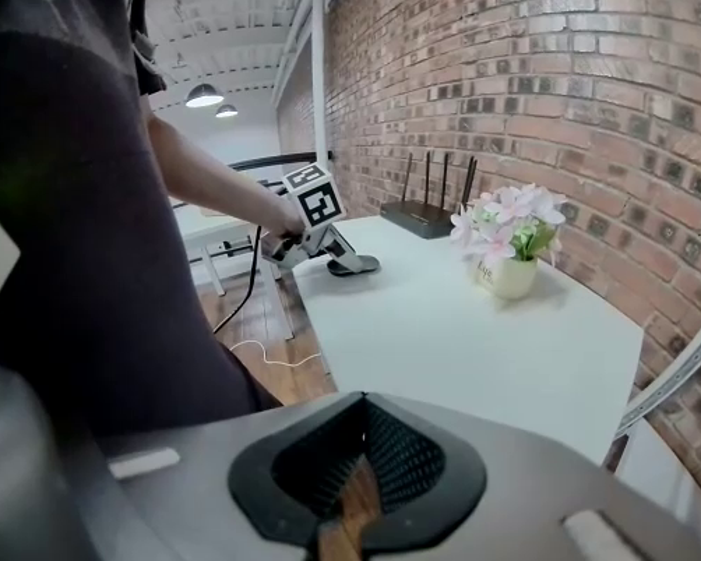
Range to the spot at column 286, row 378?
(A) 61.4cm
(B) 36.8cm
(C) 102.6cm
C
Report the depth value at the spot at column 562, row 274.
(A) 25.1cm
(B) 38.4cm
(C) 16.4cm
B
Looking at this photo, what's the depth of the spot at column 271, row 278?
(A) 41.8cm
(B) 27.2cm
(C) 64.2cm
(D) 98.7cm
D
how far away is the spot at column 562, row 274 from the spot at column 407, row 144
(A) 118.2cm
(B) 252.4cm
(C) 80.9cm
(D) 172.7cm
C
What's the z-distance of the spot at column 496, row 172 from the camera?
(A) 105.4cm
(B) 50.9cm
B
Depth estimate for the spot at column 324, row 385, please.
(A) 63.4cm
(B) 98.7cm
(C) 40.7cm
B
For my depth test, please say which of the spot at column 542, row 408 and the spot at column 407, row 144 is the farther object.
(A) the spot at column 407, row 144
(B) the spot at column 542, row 408
A
Now find how far the spot at column 496, row 172 is from the spot at column 286, row 378.
(A) 209.3cm
(B) 125.1cm
B
